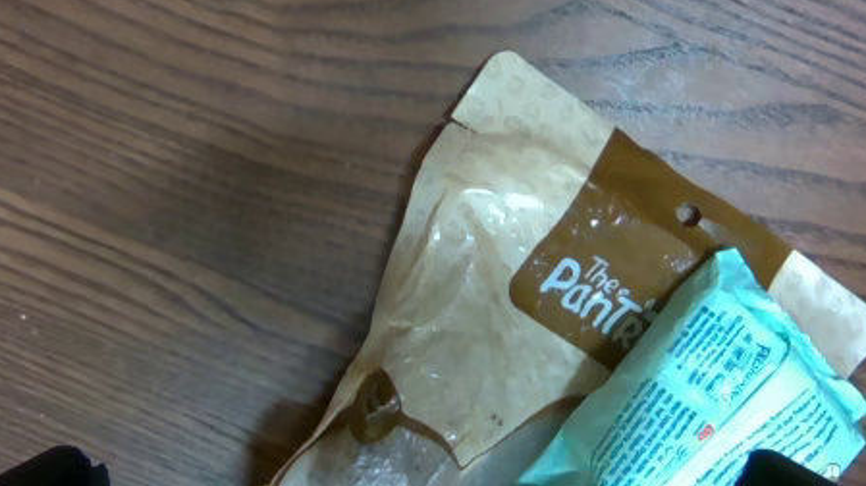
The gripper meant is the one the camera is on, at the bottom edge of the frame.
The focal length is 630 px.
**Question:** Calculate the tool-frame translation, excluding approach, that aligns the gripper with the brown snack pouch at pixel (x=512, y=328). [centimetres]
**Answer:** 3.5 cm to the right / 2.7 cm down.

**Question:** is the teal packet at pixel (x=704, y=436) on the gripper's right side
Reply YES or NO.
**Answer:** YES.

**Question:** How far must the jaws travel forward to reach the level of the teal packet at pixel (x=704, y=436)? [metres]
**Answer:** 0.063 m.

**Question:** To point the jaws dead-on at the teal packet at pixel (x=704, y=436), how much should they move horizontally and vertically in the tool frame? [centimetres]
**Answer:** 8.6 cm to the right / 4.7 cm down.

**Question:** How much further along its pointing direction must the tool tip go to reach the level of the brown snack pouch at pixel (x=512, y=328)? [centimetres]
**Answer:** 8.8 cm.

